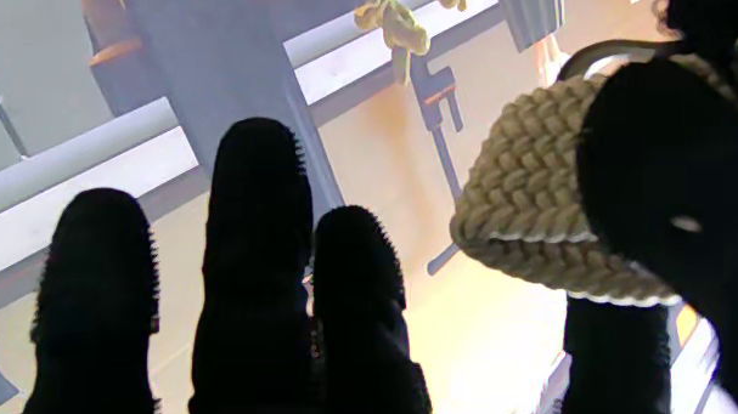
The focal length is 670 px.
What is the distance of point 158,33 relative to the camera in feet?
1.233

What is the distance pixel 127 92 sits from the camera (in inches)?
14.44

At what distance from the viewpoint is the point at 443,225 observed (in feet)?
1.779

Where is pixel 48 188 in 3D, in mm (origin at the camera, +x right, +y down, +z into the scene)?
(-166, -10, 344)

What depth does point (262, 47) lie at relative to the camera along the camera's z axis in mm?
419

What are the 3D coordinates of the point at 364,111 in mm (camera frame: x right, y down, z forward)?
(-3, -70, 479)

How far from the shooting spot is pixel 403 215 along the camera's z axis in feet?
1.673

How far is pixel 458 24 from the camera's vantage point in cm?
54.0

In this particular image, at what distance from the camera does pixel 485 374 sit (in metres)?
0.602

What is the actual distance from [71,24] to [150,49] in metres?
0.043

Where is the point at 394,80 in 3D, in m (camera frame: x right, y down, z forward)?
(0.020, -0.096, 0.496)

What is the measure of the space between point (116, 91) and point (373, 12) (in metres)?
0.200

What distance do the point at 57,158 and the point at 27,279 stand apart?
6.4 centimetres

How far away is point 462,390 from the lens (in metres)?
0.580

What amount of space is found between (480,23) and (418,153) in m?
0.134

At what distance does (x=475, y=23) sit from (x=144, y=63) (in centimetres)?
29.4

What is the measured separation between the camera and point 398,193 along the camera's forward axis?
50.7cm
